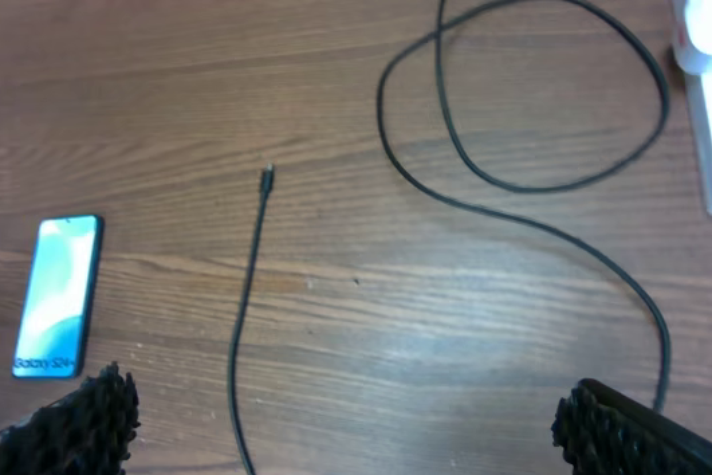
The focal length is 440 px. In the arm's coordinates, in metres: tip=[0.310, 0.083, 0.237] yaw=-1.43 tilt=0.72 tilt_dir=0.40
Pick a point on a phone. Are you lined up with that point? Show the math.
Phone: pixel (55, 320)
Spot straight below the gripper: (431, 368)
Offset right in the picture: about -0.352 m
Offset up in the picture: about 0.038 m
Picture right, in the arm's axes = (cos(yaw), sin(yaw)) = (cos(-1.43), sin(-1.43)) = (0.140, -0.990)
Picture up, in the arm's axes = (-sin(yaw), cos(yaw)) = (0.990, 0.140)
Move = offset right * picture right + offset up * picture up = -0.352 * (0.140, -0.990) + 0.038 * (0.990, 0.140) = (-0.012, 0.354) m
Target = tip + move = (0.310, 0.083) + (-0.012, 0.354) = (0.298, 0.437) m
Distance to move = sqrt((-0.012)^2 + 0.354^2) = 0.354 m
Lined up (within 0.02 m)? 0.354 >= 0.02, so no
